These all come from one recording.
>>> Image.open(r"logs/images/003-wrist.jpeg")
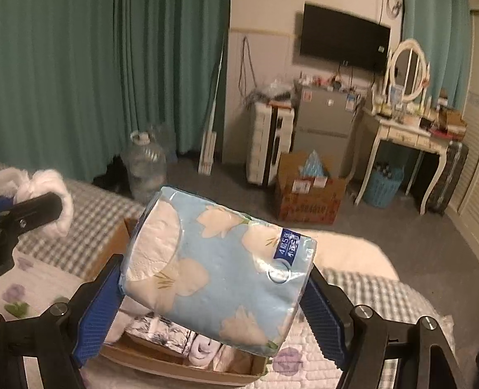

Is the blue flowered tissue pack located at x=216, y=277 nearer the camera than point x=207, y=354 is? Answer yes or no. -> yes
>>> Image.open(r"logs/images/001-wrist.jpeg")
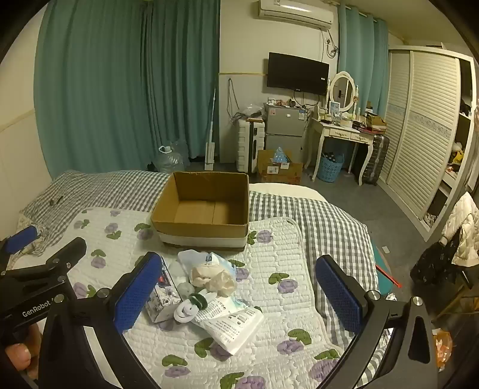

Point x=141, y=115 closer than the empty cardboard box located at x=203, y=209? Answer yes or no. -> no
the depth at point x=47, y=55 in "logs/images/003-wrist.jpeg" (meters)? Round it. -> around 0.95 metres
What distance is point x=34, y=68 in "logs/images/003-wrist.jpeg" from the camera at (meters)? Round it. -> around 0.89 metres
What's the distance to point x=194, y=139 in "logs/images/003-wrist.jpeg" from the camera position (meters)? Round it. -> around 2.19 metres
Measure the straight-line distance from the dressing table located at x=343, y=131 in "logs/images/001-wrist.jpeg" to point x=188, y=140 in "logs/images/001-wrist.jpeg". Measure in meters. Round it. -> around 1.88 metres
